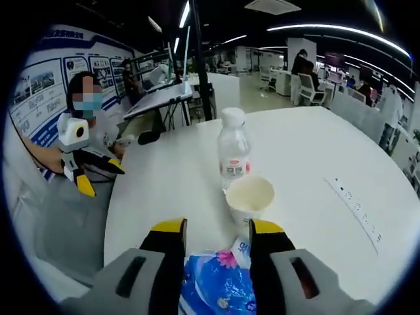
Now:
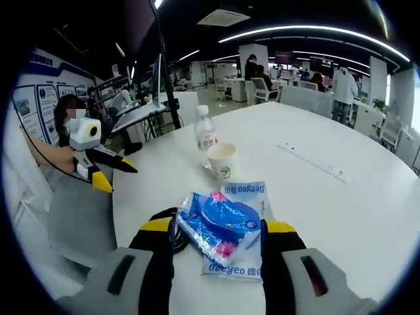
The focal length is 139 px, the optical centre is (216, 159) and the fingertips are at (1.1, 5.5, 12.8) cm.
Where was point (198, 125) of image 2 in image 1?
[225, 135]
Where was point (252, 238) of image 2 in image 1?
out of view
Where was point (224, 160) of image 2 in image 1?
[249, 213]
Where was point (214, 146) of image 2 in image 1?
[242, 180]
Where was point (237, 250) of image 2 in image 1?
out of view
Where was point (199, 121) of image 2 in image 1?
[227, 132]
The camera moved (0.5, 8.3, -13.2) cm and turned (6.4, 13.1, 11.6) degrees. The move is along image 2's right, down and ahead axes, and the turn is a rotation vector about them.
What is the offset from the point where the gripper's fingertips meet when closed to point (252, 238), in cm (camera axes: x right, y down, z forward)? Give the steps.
Match in image 1: out of view, so can't triangulate
Depth ≈ 18.9 cm
Right of the camera ≈ 5.7 cm
Down from the camera ≈ 12.6 cm
From the fingertips = (right, down, depth) - fingertips = (5.7, 12.6, 18.9) - (1.1, 5.5, 12.8) = (4.6, 7.1, 6.1) cm
Would the fingertips close on that exact spot? no
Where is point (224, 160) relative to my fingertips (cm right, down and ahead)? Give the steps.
Match in image 1: (249, 213)
Lens distortion: small
Corrected for the turn = (249, 213) rotated by (-6.4, -13.1, -11.6) degrees = (229, 225)
Shift in y = 225 - 160 = 65 px
Pixels from centre = 225 - 159 = 66 px
Depth = (focal length * move down - pixels from centre * move ahead) / shift = (139 * 8.3 - 66 * (-13.2)) / 65 = (1153.7 - (-871.2)) / 65 = 2024.9 / 65 = 31.2 cm
Right of the camera = (x - centre x) * depth / focal length = (224 - 216) * 31.2 / 139 = 1.8 cm
Down from the camera = (y - centre y) * depth / focal length = (160 - 159) * 31.2 / 139 = 0.2 cm
From the fingertips = (right, down, depth) - fingertips = (1.8, 0.2, 31.2) - (1.1, 5.5, 12.8) = (0.7, -5.3, 18.4) cm
Would the fingertips close on that exact spot? no
